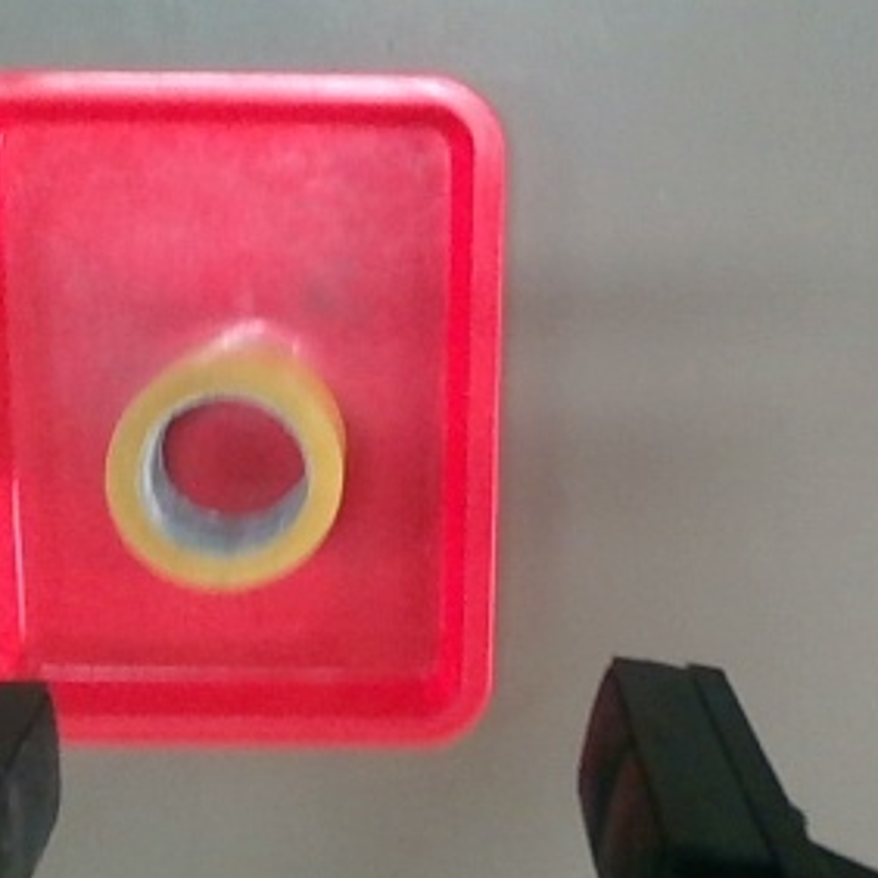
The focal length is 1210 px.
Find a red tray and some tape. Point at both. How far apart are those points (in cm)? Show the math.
Red tray: pixel (132, 222), depth ≈ 59.0 cm
Tape: pixel (194, 543), depth ≈ 58.4 cm
Offset in the image plane ≈ 15.9 cm
Depth offset = 59.0 - 58.4 = 0.6 cm
Distance = √(offset in the image plane² + depth offset²) = √(15.9² + 0.6²) = 15.9 cm
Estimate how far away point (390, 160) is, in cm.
58.5
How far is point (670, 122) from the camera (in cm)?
58.4
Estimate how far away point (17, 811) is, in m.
0.199
